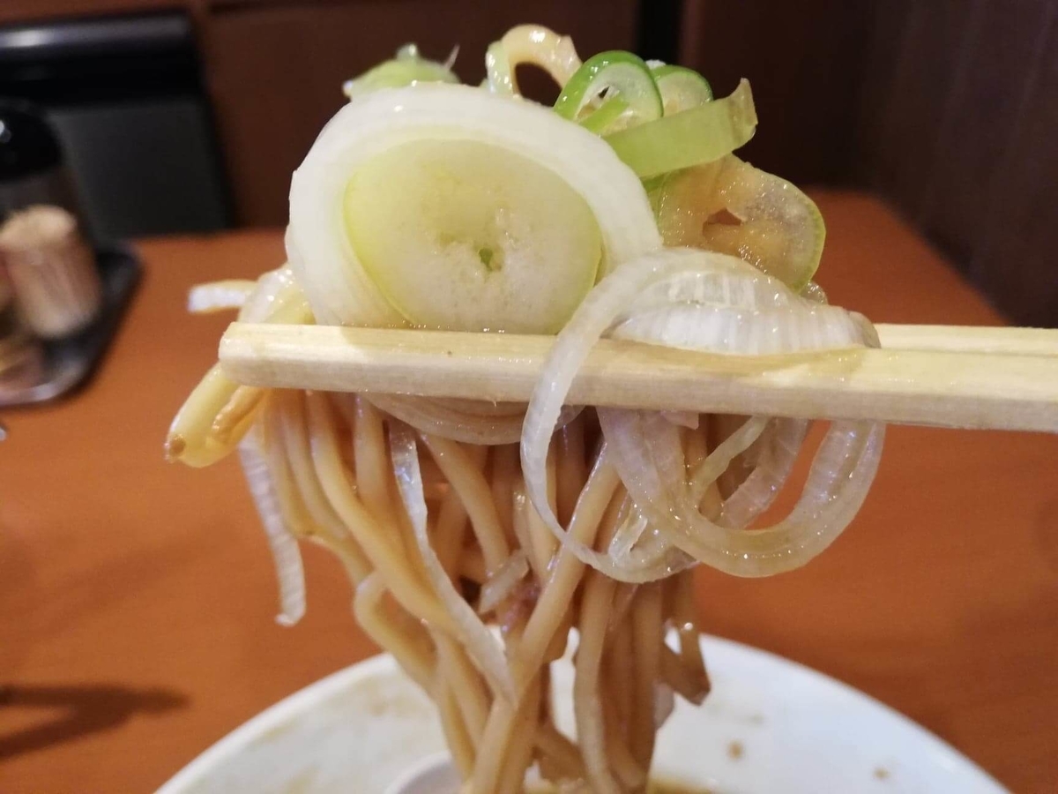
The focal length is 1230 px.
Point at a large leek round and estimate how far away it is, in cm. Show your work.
Pixel: (467, 233)
Edges: (290, 213), (649, 207)
Apparent size = sqrt((649 - 290)**2 + (213 - 207)**2) = 359 px
Actual size ~ 2.9 cm
Distance = focal length * actual size / apparent size = 1230 * 2.9 / 359 = 9.9 cm
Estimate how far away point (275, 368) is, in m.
0.100
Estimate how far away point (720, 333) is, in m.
0.098
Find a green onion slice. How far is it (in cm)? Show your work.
Pixel: (688, 136)
Edges: (621, 158), (756, 112)
Apparent size = sqrt((756 - 621)**2 + (158 - 112)**2) = 143 px
Actual size ~ 1.1 cm
Distance = focal length * actual size / apparent size = 1230 * 1.1 / 143 = 9.5 cm
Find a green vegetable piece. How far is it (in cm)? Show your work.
Pixel: (741, 217)
Edges: (649, 183), (822, 247)
Apparent size = sqrt((822 - 649)**2 + (247 - 183)**2) = 184 px
Actual size ~ 1.6 cm
Distance = focal length * actual size / apparent size = 1230 * 1.6 / 184 = 10.7 cm
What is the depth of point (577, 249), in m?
0.099
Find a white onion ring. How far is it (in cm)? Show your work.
Pixel: (661, 439)
Edges: (601, 284), (820, 550)
Apparent size = sqrt((820 - 601)**2 + (550 - 284)**2) = 345 px
Actual size ~ 2.9 cm
Distance = focal length * actual size / apparent size = 1230 * 2.9 / 345 = 10.3 cm
